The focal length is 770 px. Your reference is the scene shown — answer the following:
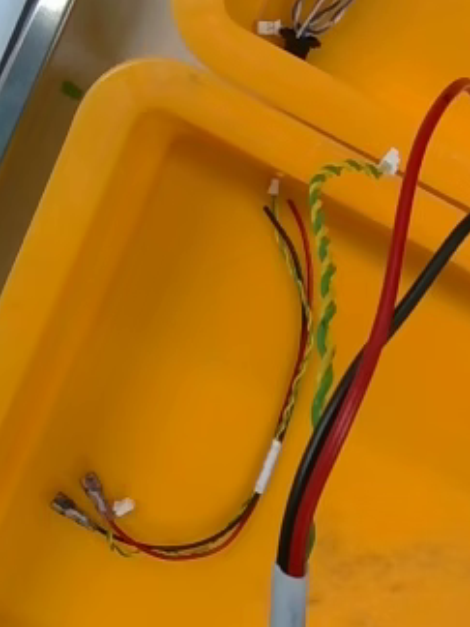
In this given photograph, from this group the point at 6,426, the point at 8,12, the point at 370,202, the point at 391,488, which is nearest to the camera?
the point at 370,202

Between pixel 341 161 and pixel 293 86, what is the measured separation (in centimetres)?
2.6

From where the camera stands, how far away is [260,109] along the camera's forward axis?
0.231 m

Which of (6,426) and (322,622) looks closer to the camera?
(6,426)

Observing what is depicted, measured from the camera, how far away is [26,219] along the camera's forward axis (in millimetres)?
312

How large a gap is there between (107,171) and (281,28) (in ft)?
0.309

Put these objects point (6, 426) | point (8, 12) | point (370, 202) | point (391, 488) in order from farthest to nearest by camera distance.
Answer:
point (391, 488), point (8, 12), point (6, 426), point (370, 202)

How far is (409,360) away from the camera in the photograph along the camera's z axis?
1.010ft

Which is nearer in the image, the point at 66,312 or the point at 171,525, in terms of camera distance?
the point at 66,312

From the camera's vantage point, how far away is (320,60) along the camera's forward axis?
11.35 inches

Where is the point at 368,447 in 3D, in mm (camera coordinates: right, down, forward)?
(56, 57, 316)

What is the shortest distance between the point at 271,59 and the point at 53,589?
245 mm

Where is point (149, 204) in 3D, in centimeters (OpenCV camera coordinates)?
(-3.3, -4.2, 30.3)

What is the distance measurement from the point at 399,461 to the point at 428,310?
0.215 feet

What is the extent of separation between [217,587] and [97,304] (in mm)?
135

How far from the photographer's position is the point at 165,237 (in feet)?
1.004

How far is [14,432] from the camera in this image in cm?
28.7

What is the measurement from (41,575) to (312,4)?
0.262m

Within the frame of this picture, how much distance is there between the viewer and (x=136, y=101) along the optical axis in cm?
23.3

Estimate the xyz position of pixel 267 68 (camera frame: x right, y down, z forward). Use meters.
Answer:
(0.010, -0.072, 0.229)

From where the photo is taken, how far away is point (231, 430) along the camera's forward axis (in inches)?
12.54

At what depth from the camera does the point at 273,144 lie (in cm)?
23.3

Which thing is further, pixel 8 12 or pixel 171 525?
pixel 171 525
